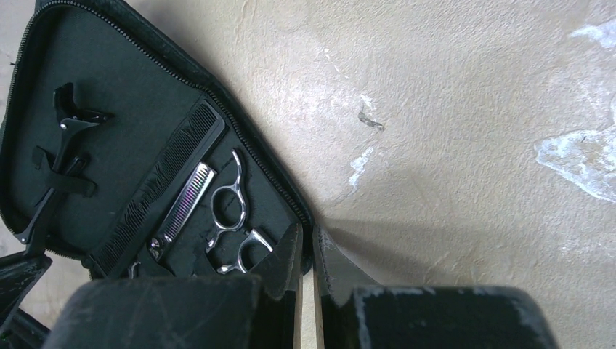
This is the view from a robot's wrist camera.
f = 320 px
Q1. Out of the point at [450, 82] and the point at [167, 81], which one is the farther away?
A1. the point at [167, 81]

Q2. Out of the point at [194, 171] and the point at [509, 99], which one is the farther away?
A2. the point at [194, 171]

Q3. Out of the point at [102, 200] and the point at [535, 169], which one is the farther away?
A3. the point at [102, 200]

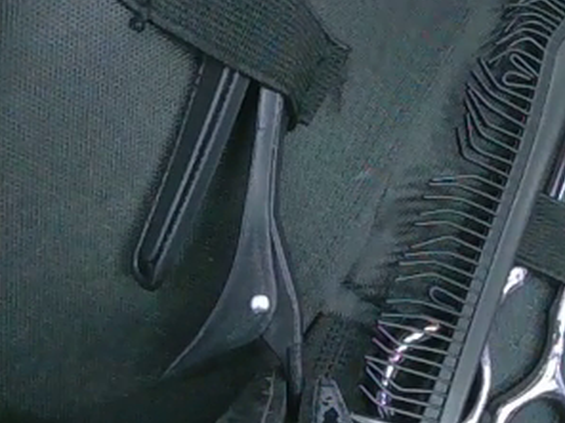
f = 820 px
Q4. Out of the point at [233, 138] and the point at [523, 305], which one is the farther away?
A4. the point at [523, 305]

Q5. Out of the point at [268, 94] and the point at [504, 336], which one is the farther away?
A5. the point at [504, 336]

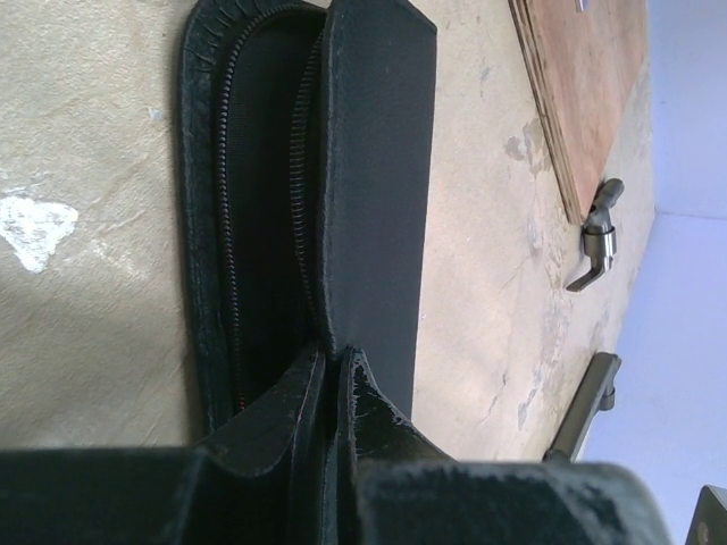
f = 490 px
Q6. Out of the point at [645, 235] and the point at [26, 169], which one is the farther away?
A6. the point at [645, 235]

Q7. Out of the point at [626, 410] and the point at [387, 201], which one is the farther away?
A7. the point at [626, 410]

